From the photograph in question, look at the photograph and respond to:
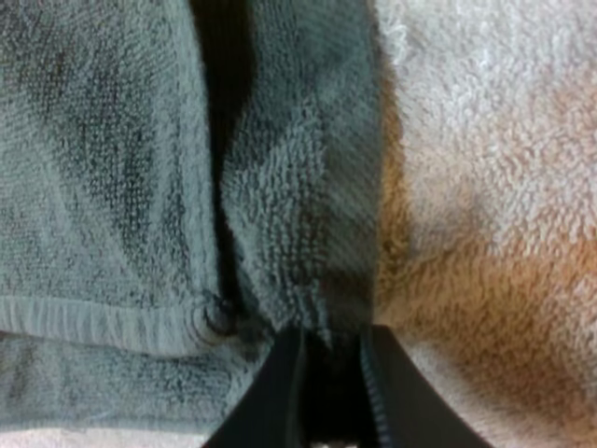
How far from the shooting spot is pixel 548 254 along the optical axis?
0.119m

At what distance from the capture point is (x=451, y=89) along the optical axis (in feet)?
0.399

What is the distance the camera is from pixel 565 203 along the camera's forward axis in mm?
117

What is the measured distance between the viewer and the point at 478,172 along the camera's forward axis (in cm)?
12.2

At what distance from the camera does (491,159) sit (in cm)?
12.1

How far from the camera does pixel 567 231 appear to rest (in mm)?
118
